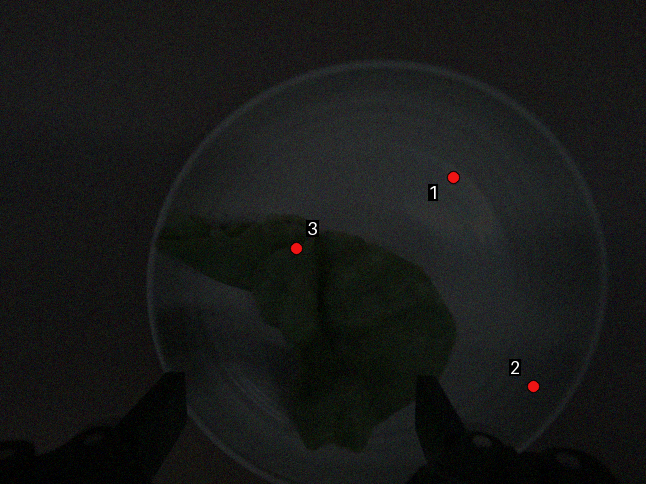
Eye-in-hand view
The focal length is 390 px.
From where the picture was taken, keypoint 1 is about 17.7 centimeters away.
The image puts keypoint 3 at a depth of 16.9 centimeters.
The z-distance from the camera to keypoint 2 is 19.0 centimeters.
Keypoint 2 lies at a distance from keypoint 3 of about 13.5 centimeters.
